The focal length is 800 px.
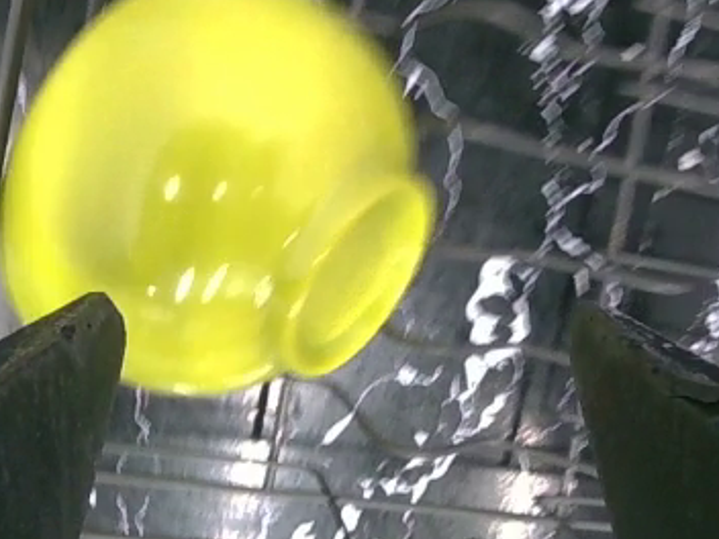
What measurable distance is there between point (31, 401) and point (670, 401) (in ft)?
0.281

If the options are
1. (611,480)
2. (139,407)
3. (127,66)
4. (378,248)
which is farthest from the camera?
(139,407)

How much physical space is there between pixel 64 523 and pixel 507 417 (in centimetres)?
21.8

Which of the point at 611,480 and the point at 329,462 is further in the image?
the point at 329,462

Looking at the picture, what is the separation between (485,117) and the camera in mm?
293

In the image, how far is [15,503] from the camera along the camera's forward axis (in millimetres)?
105

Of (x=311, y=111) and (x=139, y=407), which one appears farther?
(x=139, y=407)

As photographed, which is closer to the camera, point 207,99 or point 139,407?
point 207,99

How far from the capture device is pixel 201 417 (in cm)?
28.9

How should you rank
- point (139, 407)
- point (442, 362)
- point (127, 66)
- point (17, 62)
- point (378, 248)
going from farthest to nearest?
point (442, 362), point (139, 407), point (17, 62), point (378, 248), point (127, 66)

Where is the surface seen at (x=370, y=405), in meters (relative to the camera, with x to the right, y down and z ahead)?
(0.004, 0.050, 0.302)

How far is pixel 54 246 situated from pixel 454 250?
0.170 m

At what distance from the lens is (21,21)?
0.835 feet

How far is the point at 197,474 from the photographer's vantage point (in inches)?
11.49

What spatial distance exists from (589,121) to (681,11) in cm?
5.7

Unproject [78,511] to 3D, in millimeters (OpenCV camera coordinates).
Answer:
(-45, 39, 129)

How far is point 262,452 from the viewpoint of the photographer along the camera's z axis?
0.296 meters

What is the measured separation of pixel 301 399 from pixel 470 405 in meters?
0.066

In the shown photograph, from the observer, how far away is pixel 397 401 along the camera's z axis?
0.304 meters

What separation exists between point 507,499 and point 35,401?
9.65 inches

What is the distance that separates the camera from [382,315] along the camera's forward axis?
0.203 metres

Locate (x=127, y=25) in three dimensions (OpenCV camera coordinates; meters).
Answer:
(-0.048, -0.050, 0.160)

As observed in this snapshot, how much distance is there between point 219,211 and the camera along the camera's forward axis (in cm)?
15.9
